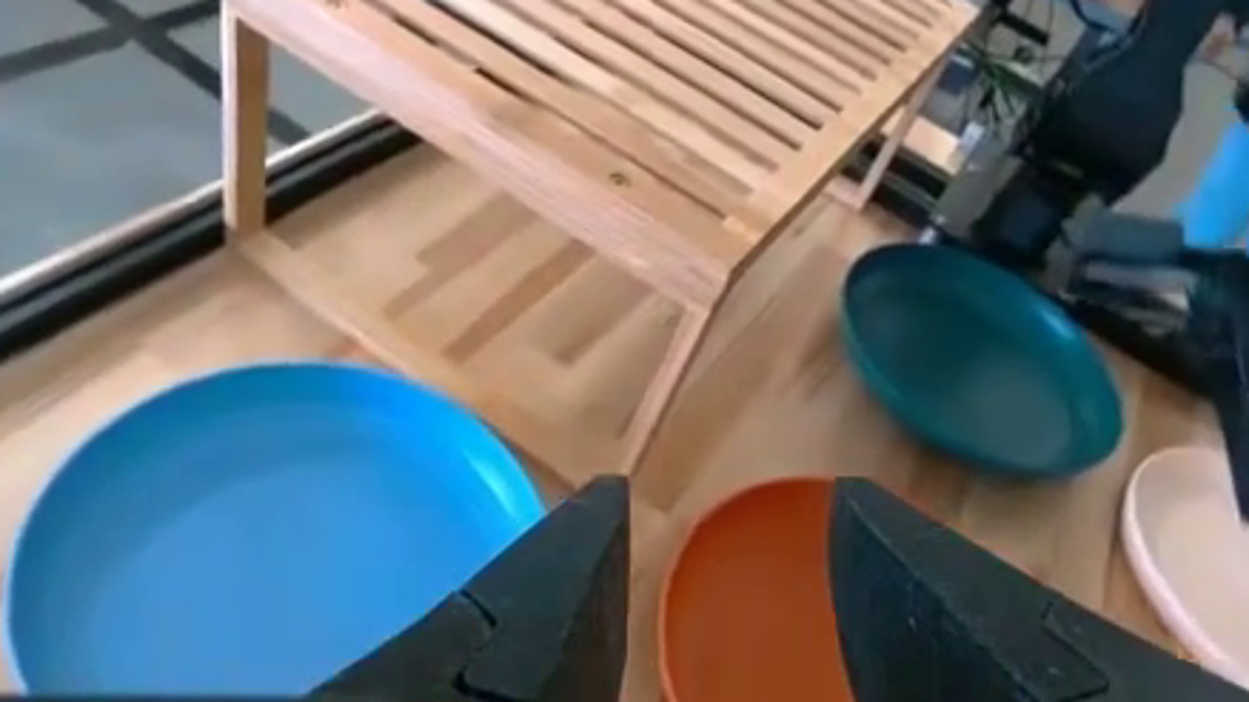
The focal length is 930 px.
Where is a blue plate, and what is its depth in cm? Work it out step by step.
Position in the image: (979, 363)
Opposite edges: (844, 296), (1119, 434)
Apparent span = sqrt((1119 - 844)^2 + (434 - 296)^2) = 308 px
Real span: about 19.4 cm
Distance = focal length * real span / apparent span = 930 * 19.4 / 308 = 58.6 cm
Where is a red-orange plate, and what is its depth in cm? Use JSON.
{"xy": [751, 660], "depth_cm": 41.9}
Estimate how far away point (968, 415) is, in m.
0.59
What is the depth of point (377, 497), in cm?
41.3
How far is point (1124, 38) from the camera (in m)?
0.62
